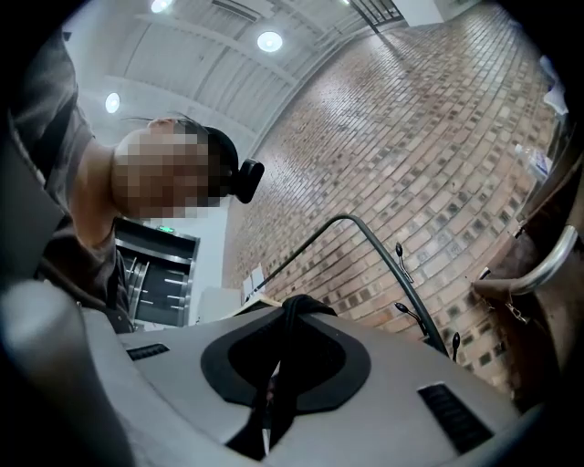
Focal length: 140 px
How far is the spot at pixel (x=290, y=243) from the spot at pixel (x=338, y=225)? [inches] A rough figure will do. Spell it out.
Eighteen inches
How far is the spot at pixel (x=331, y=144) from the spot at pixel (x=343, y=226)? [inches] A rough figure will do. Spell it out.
Thirty-one inches
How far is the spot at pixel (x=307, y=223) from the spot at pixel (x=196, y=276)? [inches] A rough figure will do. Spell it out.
Ninety-two inches
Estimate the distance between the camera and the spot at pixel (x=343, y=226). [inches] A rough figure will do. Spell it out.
Thirty inches
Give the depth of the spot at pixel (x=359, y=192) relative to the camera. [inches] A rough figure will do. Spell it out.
Twenty-nine inches
